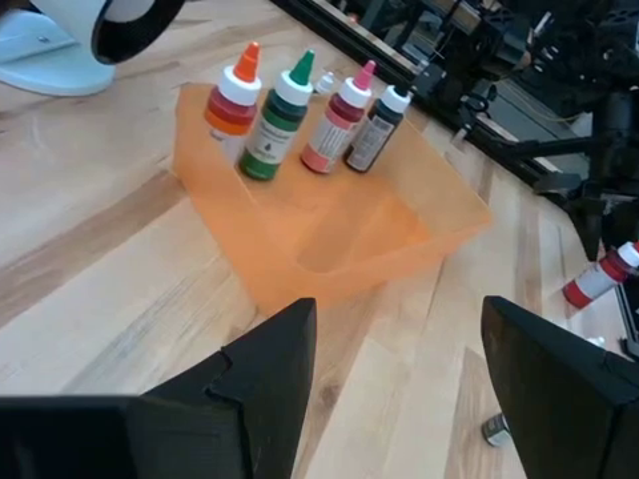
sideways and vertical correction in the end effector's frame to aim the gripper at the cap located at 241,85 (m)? The gripper should go 0.095 m left and 0.057 m up.
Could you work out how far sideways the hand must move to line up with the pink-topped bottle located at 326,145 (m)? Maybe 0.047 m left.
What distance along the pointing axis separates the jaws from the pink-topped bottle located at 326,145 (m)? I'd say 0.330 m.
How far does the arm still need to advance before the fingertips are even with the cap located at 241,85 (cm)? 21.9 cm more.
